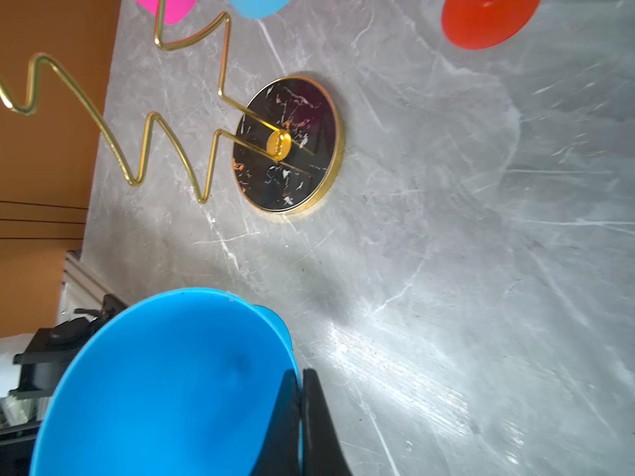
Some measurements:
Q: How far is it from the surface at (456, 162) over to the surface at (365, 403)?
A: 24.7 cm
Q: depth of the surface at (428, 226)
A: 26.7 cm
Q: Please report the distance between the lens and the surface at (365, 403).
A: 29.3 cm
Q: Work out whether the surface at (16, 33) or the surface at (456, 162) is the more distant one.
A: The surface at (16, 33)
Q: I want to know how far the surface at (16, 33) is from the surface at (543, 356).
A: 89.3 cm
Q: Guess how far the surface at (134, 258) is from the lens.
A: 48.9 cm
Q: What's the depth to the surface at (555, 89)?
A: 22.7 cm
